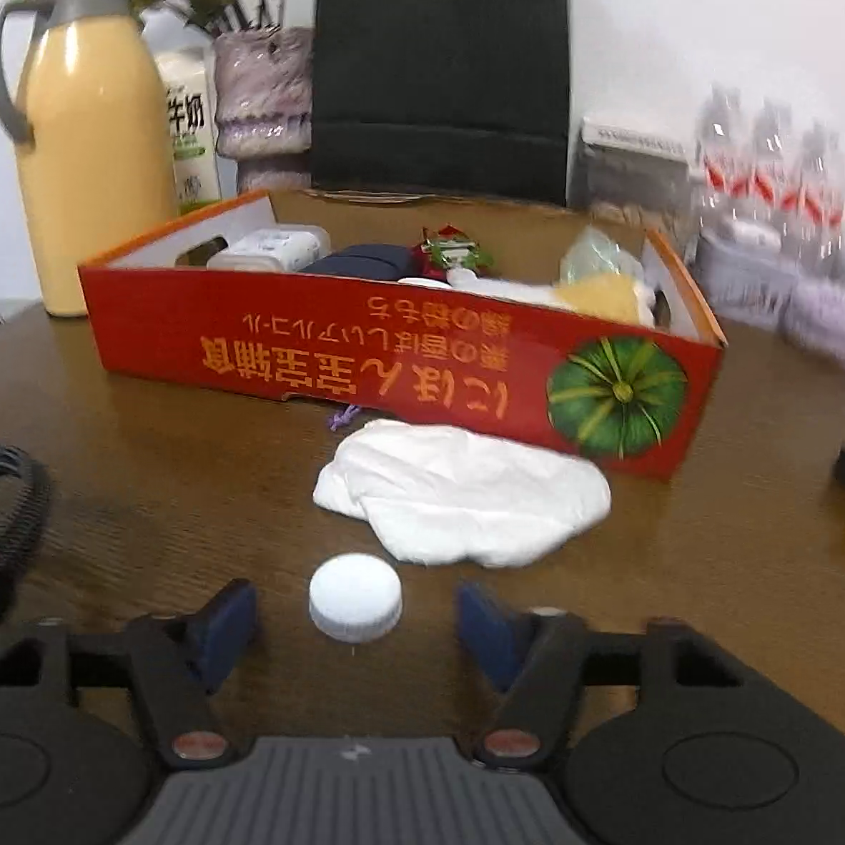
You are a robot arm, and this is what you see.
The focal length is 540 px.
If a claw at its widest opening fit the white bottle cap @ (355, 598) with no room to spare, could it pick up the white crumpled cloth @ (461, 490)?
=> no
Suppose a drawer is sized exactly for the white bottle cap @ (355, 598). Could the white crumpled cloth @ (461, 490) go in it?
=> no
